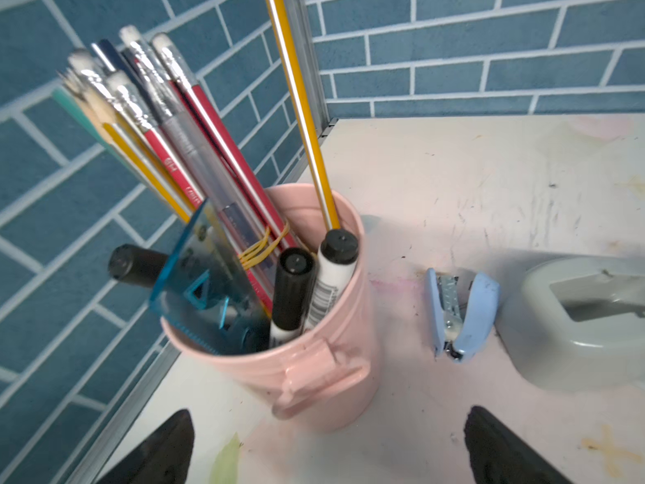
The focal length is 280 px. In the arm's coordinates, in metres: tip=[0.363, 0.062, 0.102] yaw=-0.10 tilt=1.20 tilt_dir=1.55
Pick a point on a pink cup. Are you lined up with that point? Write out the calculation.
Pink cup: pixel (331, 359)
Where the gripper would land, going straight down: (362, 455)
Offset right in the image: about 0.000 m
Offset up in the image: about 0.016 m
Image right, in the arm's axes = (cos(yaw), sin(yaw)) = (cos(-0.10), sin(-0.10)) = (0.995, -0.100)
Image up, in the arm's axes = (-sin(yaw), cos(yaw)) = (0.100, 0.995)
Move = offset right * image right + offset up * image up = 0.000 * (0.995, -0.100) + 0.016 * (0.100, 0.995) = (0.002, 0.016) m
Target = tip + move = (0.363, 0.062) + (0.002, 0.016) = (0.365, 0.078) m
Length of the move = sqrt(0.002^2 + 0.016^2) = 0.016 m
Lined up (within 0.02 m)? 0.016 < 0.02, so yes
